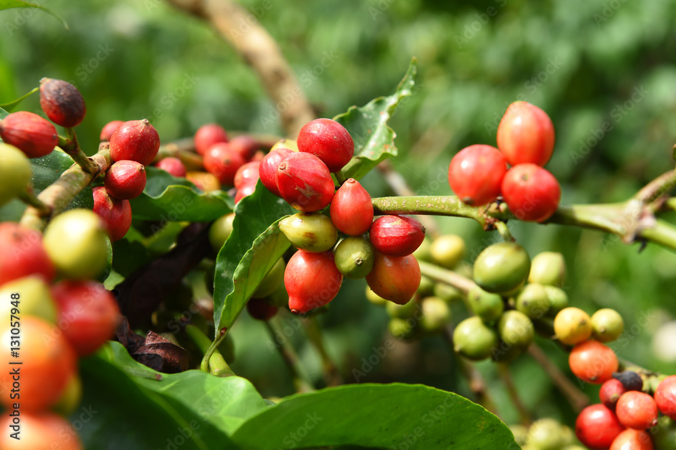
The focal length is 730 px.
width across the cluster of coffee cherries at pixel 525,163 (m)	0.03
